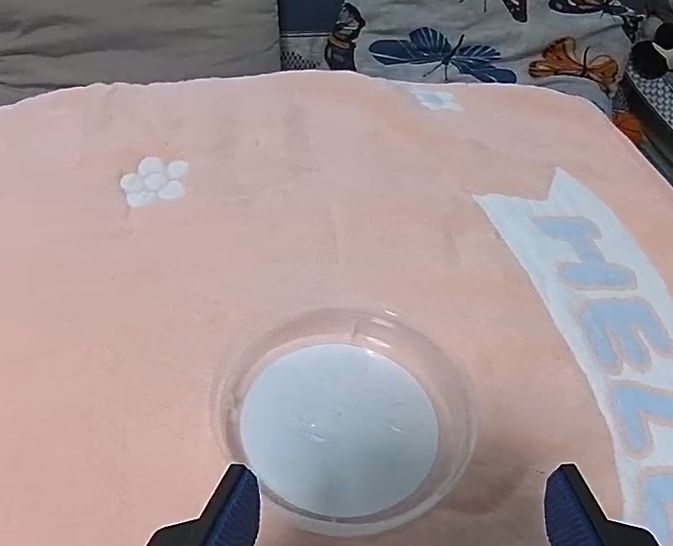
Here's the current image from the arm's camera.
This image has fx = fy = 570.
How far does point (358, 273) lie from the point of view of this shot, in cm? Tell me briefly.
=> Point (358, 273) sits 26.2 centimetres from the camera.
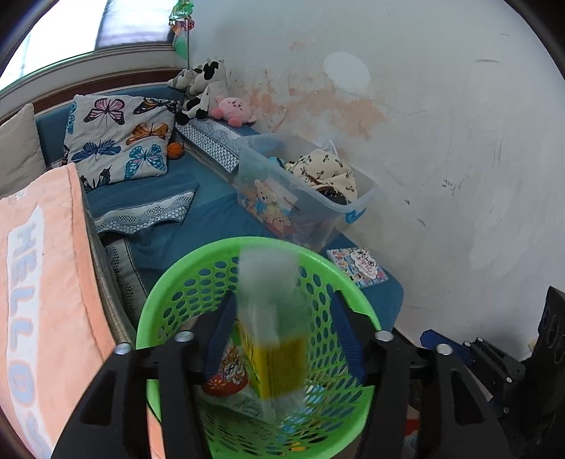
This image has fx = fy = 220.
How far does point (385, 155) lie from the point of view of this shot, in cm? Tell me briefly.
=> Point (385, 155) sits 64.5 centimetres from the camera.
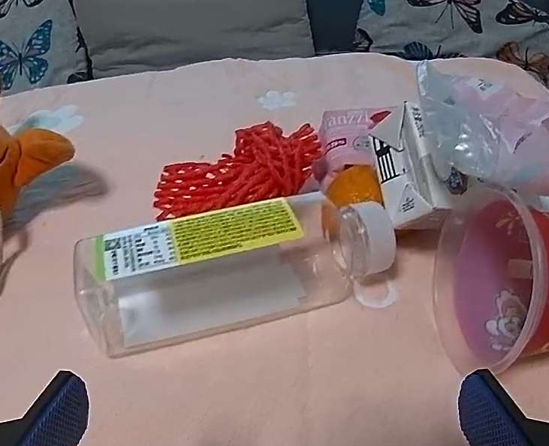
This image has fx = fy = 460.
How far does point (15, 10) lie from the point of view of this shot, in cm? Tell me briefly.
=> Point (15, 10) sits 102.8 centimetres from the camera.
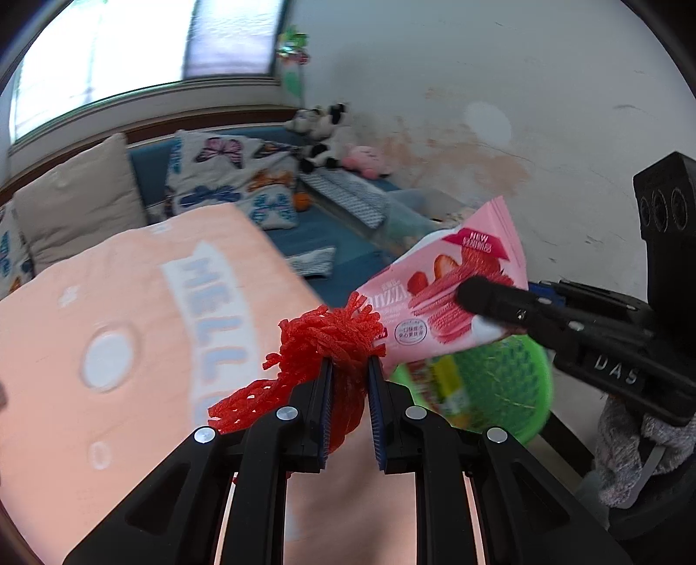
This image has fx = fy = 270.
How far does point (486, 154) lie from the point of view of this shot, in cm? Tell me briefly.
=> Point (486, 154) sits 75.8 centimetres from the camera.
